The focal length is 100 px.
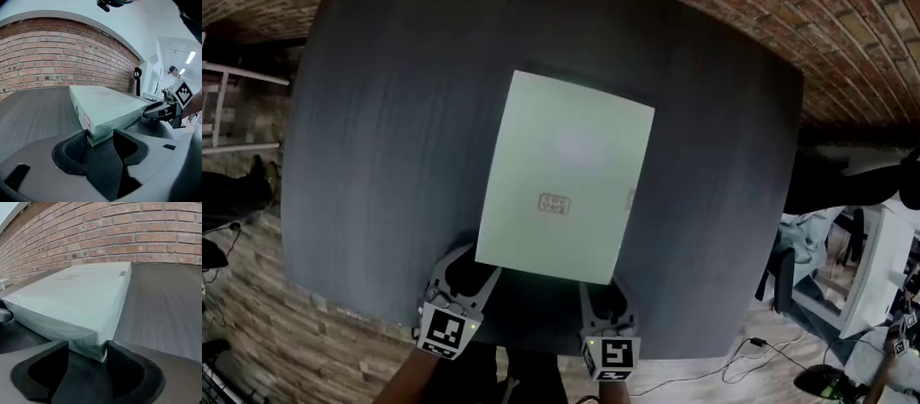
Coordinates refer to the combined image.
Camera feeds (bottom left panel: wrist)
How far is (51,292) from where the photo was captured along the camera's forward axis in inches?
5.46

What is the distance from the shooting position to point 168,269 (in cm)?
40.3

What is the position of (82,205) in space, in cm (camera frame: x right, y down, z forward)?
(-10.4, -62.6, 44.8)

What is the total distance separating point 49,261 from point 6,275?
51.89 inches

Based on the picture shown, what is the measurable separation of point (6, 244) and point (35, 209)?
0.814m

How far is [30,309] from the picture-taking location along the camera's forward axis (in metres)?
0.113

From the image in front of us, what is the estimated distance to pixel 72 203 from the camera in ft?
1.473

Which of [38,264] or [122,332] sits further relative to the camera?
[38,264]

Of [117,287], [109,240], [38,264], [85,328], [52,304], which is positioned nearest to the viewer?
[85,328]

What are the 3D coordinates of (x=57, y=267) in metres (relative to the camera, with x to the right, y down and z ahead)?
(-0.375, -0.315, 0.770)

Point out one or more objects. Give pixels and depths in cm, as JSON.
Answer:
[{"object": "box", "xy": [76, 300], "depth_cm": 12.0}]

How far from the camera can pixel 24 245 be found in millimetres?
759

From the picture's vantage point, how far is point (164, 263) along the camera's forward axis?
0.501m

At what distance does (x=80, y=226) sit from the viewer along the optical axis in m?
0.531

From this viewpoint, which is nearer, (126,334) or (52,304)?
(52,304)

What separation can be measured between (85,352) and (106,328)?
4.1 cm

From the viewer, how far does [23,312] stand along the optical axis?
4.78 inches

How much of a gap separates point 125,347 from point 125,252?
594 mm
